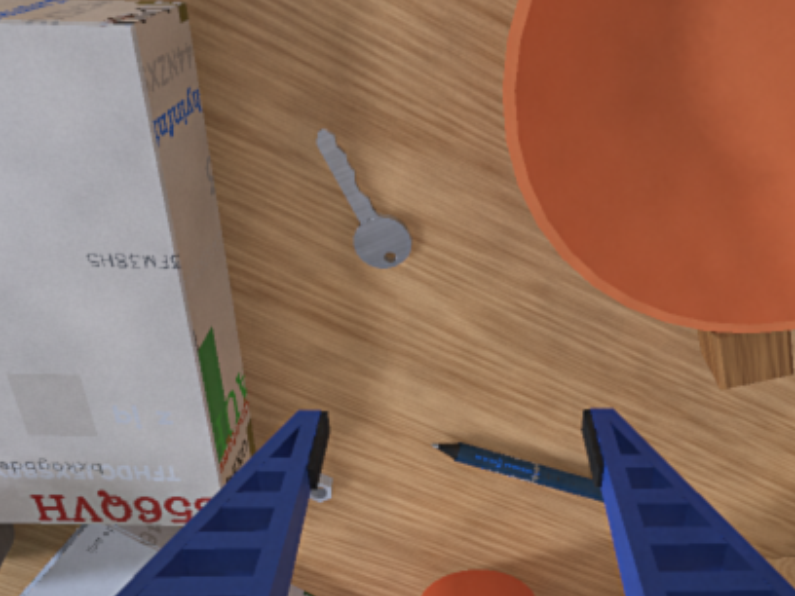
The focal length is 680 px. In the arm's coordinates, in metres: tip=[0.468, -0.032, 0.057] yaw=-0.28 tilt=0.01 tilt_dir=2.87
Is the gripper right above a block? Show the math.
Block: pixel (747, 357)
Going straight down, the gripper lands at: (458, 213)
Gap right in the image ≈ 0.091 m
Gap up in the image ≈ -0.038 m
Image right, in the arm's axes = (cos(yaw), sin(yaw)) = (cos(-0.28), sin(-0.28)) = (0.961, -0.276)
Image up, in the arm's axes = (-sin(yaw), cos(yaw)) = (0.276, 0.961)
Move = gap right · image right + gap up · image up = 0.091 · (0.961, -0.276) + (-0.038) · (0.276, 0.961) = (0.077, -0.062) m
Goal = tip + move = (0.468, -0.032) + (0.077, -0.062) = (0.545, -0.094) m
Length of the move = √(0.077² + (-0.062)²) = 0.099 m
Lined up (within 0.02 m)? 0.099 ≥ 0.02, so no
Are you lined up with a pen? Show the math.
Pen: pixel (521, 470)
Going straight down, the gripper lands at: (458, 213)
Gap right in the image ≈ 0.024 m
Gap up in the image ≈ -0.104 m
Image right, in the arm's axes = (cos(yaw), sin(yaw)) = (cos(-0.28), sin(-0.28)) = (0.961, -0.276)
Image up, in the arm's axes = (-sin(yaw), cos(yaw)) = (0.276, 0.961)
Move = gap right · image right + gap up · image up = 0.024 · (0.961, -0.276) + (-0.104) · (0.276, 0.961) = (-0.006, -0.107) m
Goal = tip + move = (0.468, -0.032) + (-0.006, -0.107) = (0.462, -0.139) m
Length of the move = √((-0.006)² + (-0.107)²) = 0.107 m
Lined up (within 0.02 m)? 0.107 ≥ 0.02, so no
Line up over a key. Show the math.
Key: pixel (373, 224)
Going straight down, the gripper lands at: (458, 213)
Gap right in the image ≈ -0.027 m
Gap up in the image ≈ -0.001 m
Image right, in the arm's axes = (cos(yaw), sin(yaw)) = (cos(-0.28), sin(-0.28)) = (0.961, -0.276)
Image up, in the arm's axes = (-sin(yaw), cos(yaw)) = (0.276, 0.961)
Move = gap right · image right + gap up · image up = -0.027 · (0.961, -0.276) + (-0.001) · (0.276, 0.961) = (-0.026, 0.006) m
Goal = tip + move = (0.468, -0.032) + (-0.026, 0.006) = (0.442, -0.026) m
Length of the move = √((-0.026)² + 0.006²) = 0.027 m
Lined up already (within 0.02 m)? 0.027 ≥ 0.02, so no
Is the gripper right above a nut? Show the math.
Nut: pixel (324, 491)
Going straight down, the gripper lands at: (458, 213)
Gap right in the image ≈ -0.054 m
Gap up in the image ≈ -0.121 m
Image right, in the arm's axes = (cos(yaw), sin(yaw)) = (cos(-0.28), sin(-0.28)) = (0.961, -0.276)
Image up, in the arm's axes = (-sin(yaw), cos(yaw)) = (0.276, 0.961)
Move = gap right · image right + gap up · image up = -0.054 · (0.961, -0.276) + (-0.121) · (0.276, 0.961) = (-0.085, -0.101) m
Goal = tip + move = (0.468, -0.032) + (-0.085, -0.101) = (0.383, -0.133) m
Length of the move = √((-0.085)² + (-0.101)²) = 0.132 m
Lined up (within 0.02 m)? 0.132 ≥ 0.02, so no
